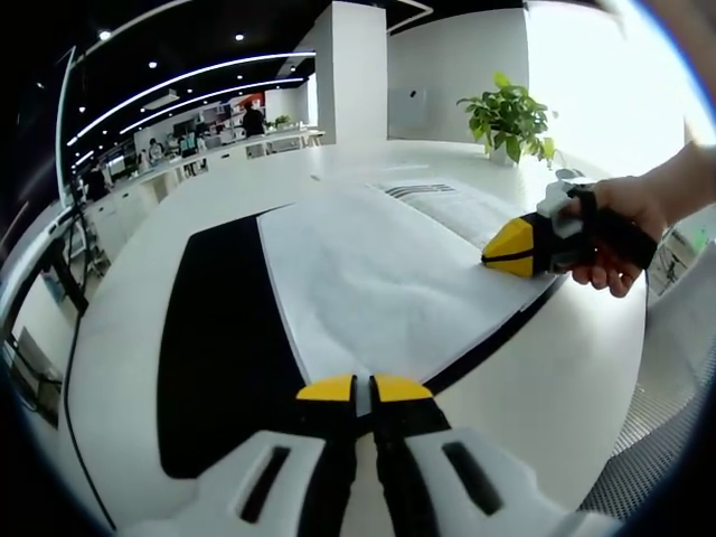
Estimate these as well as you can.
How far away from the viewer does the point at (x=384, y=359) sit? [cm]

Looks like 13.1 cm.

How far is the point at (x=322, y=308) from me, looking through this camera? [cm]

16.8 cm, roughly.

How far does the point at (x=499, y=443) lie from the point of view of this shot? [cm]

About 8.3 cm.

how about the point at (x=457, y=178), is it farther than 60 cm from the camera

no

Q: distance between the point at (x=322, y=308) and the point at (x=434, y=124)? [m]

Around 3.325 m.

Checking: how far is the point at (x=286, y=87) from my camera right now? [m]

Close to 5.089 m.

